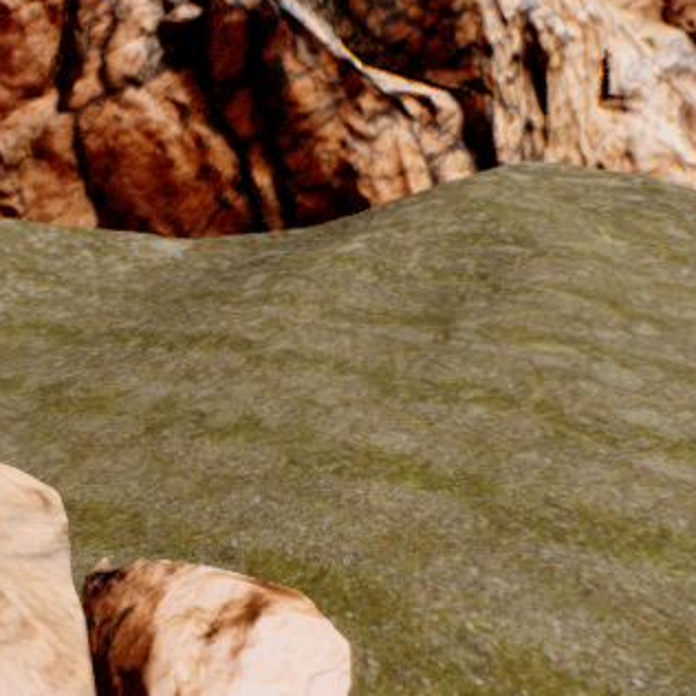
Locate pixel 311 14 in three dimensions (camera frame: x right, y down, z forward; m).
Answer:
(-1.62, -12.18, 27.98)

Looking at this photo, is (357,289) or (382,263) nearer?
(357,289)

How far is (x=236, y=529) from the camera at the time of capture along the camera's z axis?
8.82 m

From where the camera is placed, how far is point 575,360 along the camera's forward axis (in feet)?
47.6

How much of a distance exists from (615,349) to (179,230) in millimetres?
17680

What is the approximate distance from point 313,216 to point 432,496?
65.1ft

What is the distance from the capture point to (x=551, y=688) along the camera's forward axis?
6545 millimetres

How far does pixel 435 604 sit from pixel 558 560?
5.72 feet

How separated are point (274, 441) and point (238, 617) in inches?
183

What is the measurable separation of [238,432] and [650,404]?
6960mm

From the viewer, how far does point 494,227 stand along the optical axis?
22998mm

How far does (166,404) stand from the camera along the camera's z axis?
1282 cm

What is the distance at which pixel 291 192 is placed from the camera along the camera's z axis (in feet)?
91.2

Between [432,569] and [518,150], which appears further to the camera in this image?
[518,150]

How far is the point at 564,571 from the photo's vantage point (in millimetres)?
8173

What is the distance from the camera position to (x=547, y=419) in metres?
12.1

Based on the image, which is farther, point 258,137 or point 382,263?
point 258,137

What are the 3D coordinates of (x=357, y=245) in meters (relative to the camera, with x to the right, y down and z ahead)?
(0.13, -2.93, 21.90)

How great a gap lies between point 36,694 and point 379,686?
312 centimetres

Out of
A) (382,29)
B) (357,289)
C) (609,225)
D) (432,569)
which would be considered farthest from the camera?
(382,29)

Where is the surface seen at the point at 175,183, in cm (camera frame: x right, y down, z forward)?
(-672, -615, 2705)

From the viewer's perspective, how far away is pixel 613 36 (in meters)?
42.4

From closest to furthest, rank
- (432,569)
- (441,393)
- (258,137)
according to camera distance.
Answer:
(432,569), (441,393), (258,137)
